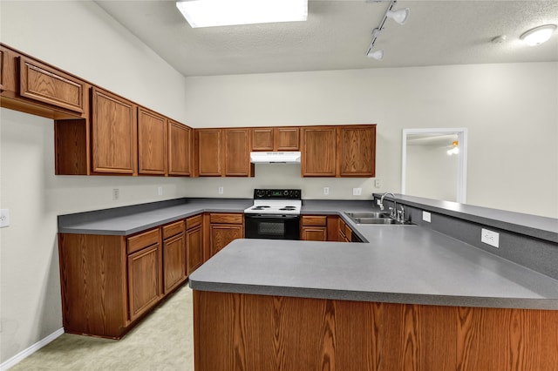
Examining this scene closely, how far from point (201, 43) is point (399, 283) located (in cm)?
322

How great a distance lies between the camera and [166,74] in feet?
11.2

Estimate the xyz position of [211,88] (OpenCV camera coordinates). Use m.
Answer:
(-1.10, -1.58, 3.89)

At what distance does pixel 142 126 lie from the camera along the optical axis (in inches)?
101

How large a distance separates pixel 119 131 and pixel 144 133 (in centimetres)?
36

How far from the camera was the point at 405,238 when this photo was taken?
172cm

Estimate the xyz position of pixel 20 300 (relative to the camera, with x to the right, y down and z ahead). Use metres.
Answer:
(-1.90, 0.85, 1.76)

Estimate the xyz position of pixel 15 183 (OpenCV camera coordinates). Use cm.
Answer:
(-190, -2, 172)

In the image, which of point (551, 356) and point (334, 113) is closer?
point (551, 356)

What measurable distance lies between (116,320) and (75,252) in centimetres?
67

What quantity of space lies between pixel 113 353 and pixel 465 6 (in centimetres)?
430

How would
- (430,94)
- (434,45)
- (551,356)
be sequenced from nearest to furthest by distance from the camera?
(551,356), (434,45), (430,94)

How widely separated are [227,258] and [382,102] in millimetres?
3408

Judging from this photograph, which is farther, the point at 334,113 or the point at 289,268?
the point at 334,113

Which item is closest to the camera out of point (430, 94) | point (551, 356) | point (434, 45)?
point (551, 356)

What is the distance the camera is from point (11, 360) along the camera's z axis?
1703 mm

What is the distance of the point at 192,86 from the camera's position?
3.93 meters

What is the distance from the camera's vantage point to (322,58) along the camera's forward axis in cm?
328

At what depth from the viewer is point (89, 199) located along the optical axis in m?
2.28

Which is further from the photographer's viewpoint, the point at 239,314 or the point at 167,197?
the point at 167,197

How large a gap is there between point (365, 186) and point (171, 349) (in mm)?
3098

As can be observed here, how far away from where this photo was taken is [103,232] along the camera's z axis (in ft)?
6.42

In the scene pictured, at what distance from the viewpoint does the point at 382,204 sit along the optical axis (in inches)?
122
